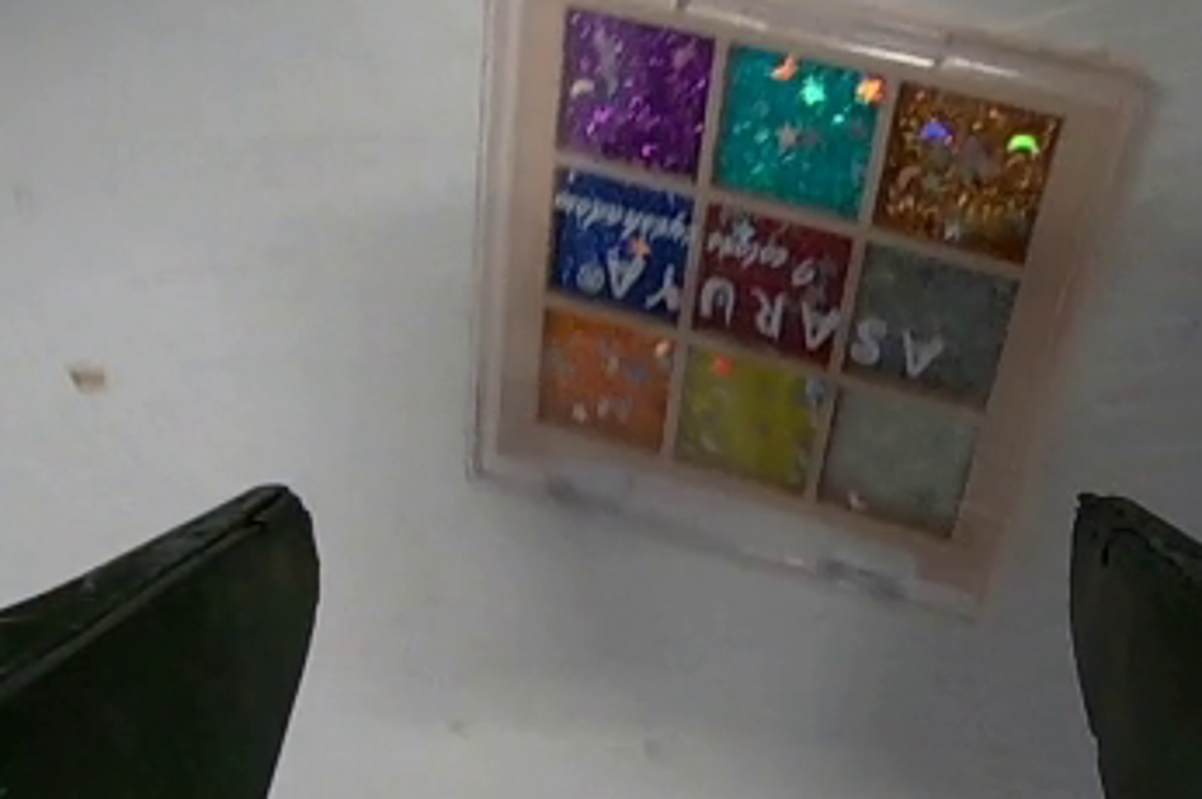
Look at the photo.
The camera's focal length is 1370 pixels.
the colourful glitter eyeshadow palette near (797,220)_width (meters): 0.073
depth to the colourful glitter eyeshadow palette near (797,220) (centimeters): 15.9
